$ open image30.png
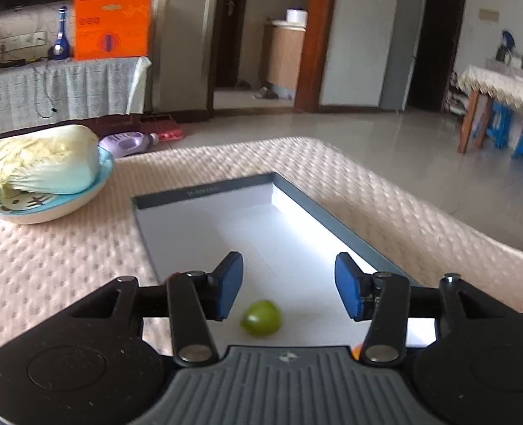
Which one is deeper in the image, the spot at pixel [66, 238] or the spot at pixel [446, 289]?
The spot at pixel [66, 238].
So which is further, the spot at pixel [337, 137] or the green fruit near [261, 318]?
The spot at pixel [337, 137].
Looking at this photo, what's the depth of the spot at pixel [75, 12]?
110.2 cm.
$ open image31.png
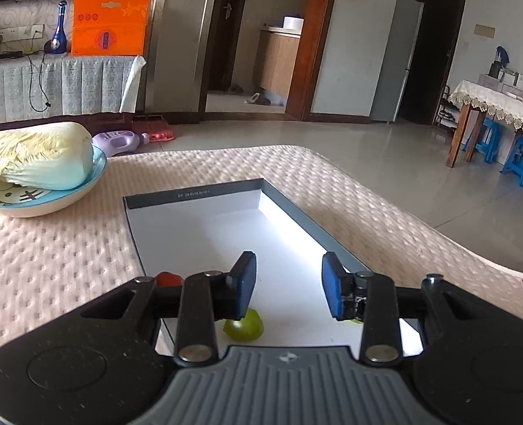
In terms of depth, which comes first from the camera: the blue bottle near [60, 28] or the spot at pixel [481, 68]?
The blue bottle near [60, 28].
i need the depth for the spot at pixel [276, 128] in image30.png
226.5 cm.
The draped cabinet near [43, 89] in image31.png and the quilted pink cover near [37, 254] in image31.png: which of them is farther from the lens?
The draped cabinet.
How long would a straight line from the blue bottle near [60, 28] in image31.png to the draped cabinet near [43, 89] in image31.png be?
42.5 cm.
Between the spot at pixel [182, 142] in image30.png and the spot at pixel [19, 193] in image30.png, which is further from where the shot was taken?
The spot at pixel [182, 142] in image30.png.
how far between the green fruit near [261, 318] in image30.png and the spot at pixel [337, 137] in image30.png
216.2 cm.
